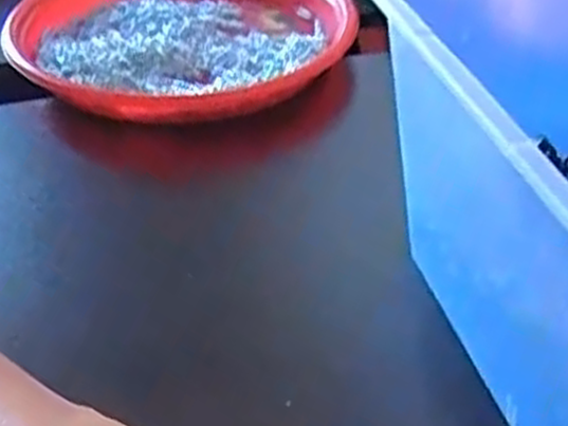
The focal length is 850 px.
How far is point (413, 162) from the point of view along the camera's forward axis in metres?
0.40

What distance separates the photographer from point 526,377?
31.6 cm

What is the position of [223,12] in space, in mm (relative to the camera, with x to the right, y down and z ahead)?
(-46, -154, 659)

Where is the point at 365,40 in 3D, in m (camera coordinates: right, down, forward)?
(0.070, -0.148, 0.732)

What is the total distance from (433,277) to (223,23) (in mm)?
314

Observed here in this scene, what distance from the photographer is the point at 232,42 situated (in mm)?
618

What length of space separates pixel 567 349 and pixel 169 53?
0.40 metres

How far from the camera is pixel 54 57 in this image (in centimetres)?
58.8

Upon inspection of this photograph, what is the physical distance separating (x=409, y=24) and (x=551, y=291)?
4.64 inches

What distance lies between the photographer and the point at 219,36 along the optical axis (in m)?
0.62

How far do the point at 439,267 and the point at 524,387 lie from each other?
0.09 meters

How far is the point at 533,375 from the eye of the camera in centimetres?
30.7

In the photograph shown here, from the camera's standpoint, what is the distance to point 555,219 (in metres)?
0.24

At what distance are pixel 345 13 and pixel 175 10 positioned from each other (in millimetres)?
131

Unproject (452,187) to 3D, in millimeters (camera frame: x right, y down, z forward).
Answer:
(71, -11, 358)

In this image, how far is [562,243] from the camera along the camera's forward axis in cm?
24.0

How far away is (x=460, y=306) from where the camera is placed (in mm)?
378
